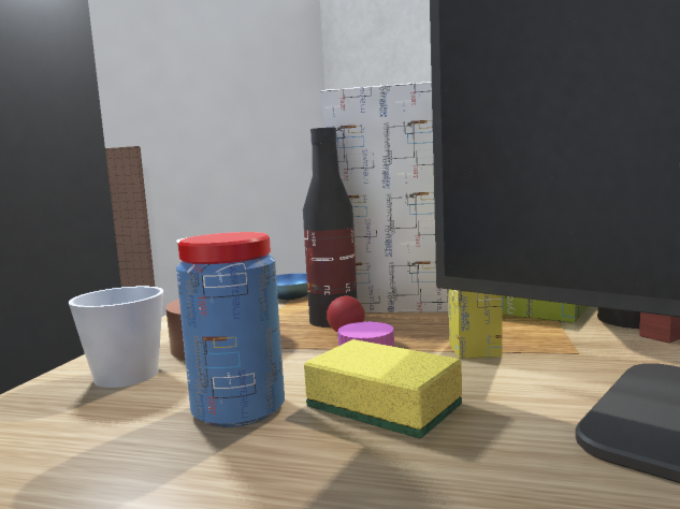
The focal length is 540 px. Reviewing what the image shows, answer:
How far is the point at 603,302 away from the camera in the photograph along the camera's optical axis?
39.2cm

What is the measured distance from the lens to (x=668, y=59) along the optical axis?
1.128ft

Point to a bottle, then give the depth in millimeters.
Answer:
[328,231], 620 millimeters

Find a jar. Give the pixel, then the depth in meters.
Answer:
[230,328], 0.382 meters

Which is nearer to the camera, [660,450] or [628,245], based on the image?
[660,450]

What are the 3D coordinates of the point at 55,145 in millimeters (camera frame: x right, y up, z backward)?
(-437, 167, -832)

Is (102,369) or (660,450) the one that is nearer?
(660,450)

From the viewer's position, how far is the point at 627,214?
373 millimetres

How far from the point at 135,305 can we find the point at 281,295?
12.34 inches

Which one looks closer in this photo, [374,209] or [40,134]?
[374,209]

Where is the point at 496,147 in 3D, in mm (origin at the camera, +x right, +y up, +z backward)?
(124, 84, -428)

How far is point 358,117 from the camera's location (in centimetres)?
65.8

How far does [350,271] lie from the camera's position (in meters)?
0.639

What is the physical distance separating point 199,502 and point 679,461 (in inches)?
10.77

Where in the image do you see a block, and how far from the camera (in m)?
[661, 328], 0.532 m

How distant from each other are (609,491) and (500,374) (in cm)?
17.6

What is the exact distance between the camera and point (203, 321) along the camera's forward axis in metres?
0.383

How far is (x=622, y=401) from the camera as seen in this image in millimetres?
387

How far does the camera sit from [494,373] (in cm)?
47.6

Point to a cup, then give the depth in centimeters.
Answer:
(120, 333), 47.5 centimeters

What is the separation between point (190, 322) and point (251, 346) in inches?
1.85
